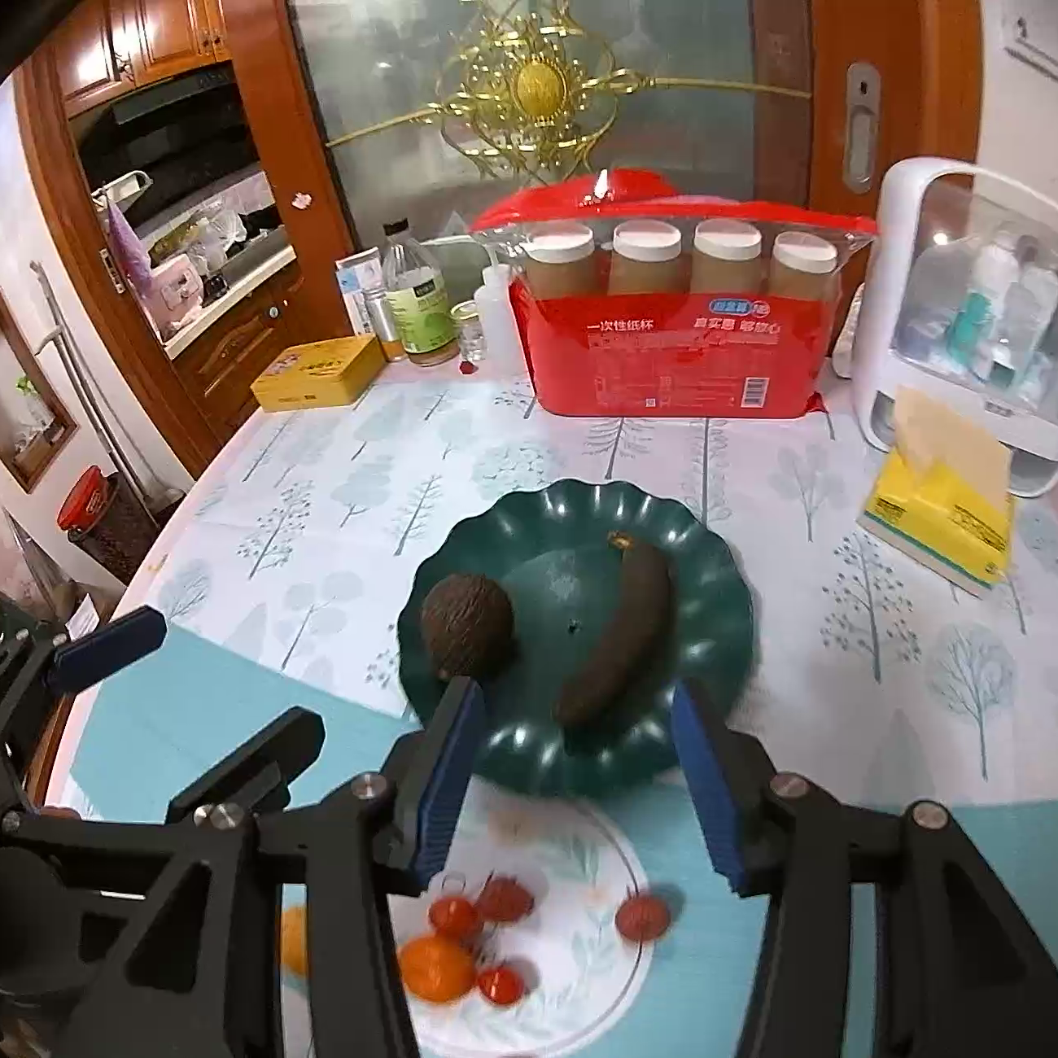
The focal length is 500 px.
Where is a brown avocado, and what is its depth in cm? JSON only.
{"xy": [467, 623], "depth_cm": 29.7}
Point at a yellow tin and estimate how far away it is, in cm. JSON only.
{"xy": [319, 371], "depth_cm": 54.4}
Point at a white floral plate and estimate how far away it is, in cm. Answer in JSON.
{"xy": [600, 969], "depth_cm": 21.5}
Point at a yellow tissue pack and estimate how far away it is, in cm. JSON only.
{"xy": [942, 505], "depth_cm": 30.8}
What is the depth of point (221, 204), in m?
1.013
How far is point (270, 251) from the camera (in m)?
1.221
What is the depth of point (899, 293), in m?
0.294
